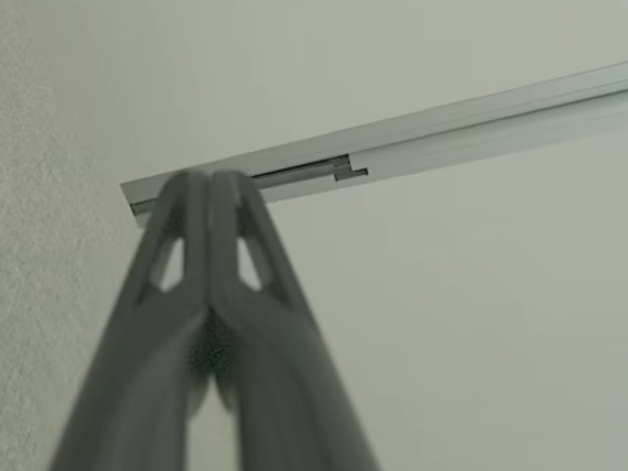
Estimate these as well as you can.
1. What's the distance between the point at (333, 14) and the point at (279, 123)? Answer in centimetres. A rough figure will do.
13 centimetres
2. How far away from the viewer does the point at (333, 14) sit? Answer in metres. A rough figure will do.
0.69 metres
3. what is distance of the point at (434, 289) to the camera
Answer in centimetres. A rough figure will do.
87 centimetres
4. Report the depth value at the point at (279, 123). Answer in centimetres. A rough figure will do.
75 centimetres
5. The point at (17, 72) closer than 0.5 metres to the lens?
yes
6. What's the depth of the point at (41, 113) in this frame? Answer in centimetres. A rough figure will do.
36 centimetres
